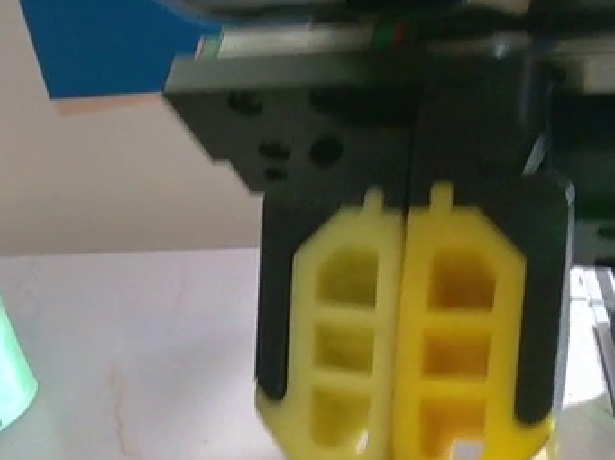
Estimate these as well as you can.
From where this photo was taken, how far away is the spot at (56, 2)? (in cm) Digits only.

69.6

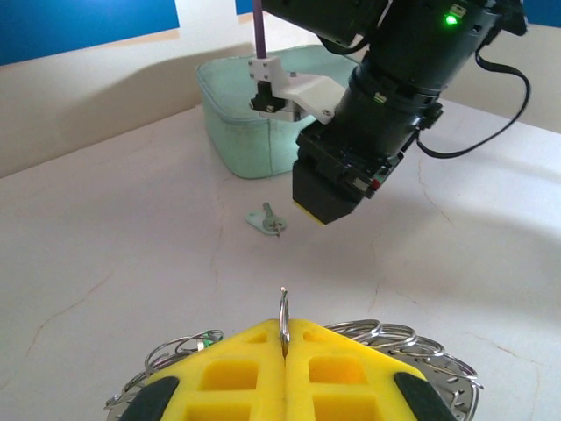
From where this photo was taken, how far away is the spot at (119, 359)? (in cm) Digits only.

27.8

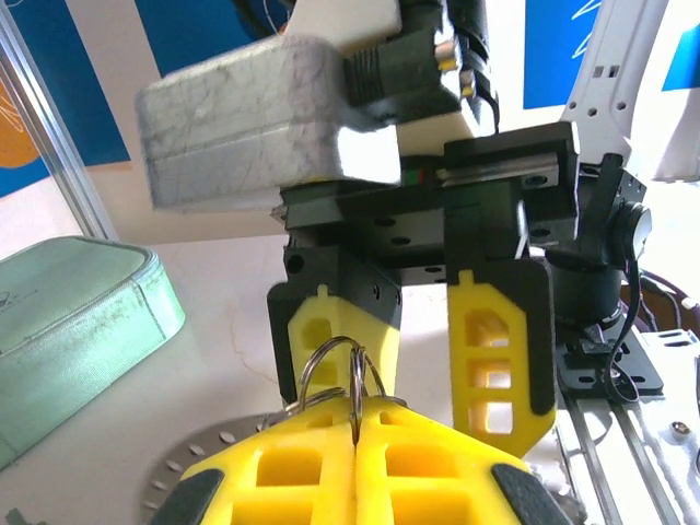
From where this photo was taken, how far away is the spot at (78, 299)? (in cm) Digits only.

41.0

